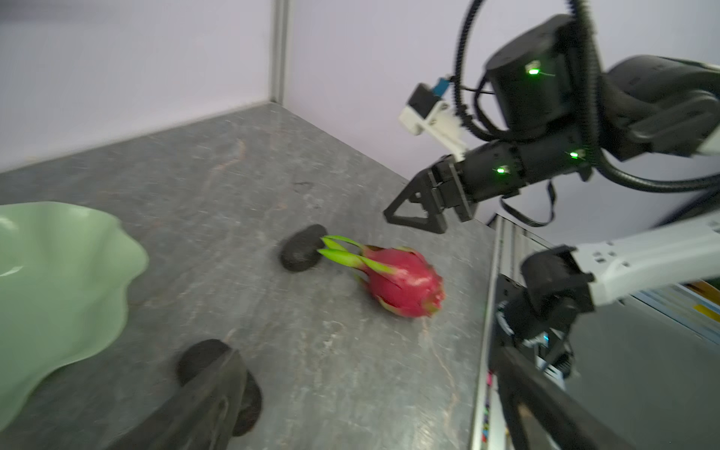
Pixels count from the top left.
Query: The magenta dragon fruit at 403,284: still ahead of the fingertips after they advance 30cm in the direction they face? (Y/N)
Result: N
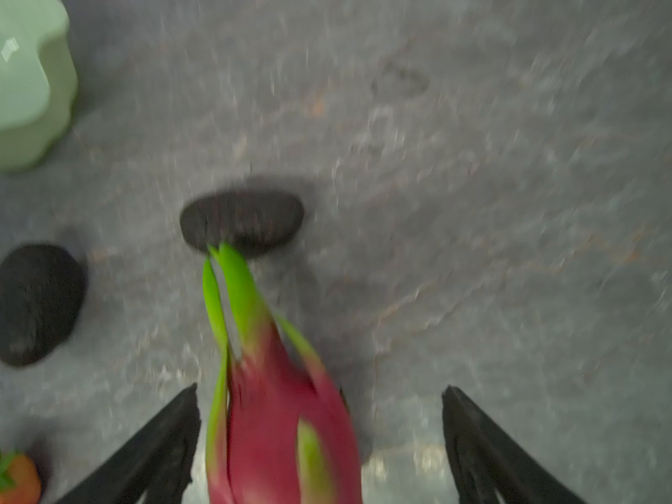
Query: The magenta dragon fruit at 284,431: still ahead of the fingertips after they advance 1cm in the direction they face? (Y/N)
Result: Y
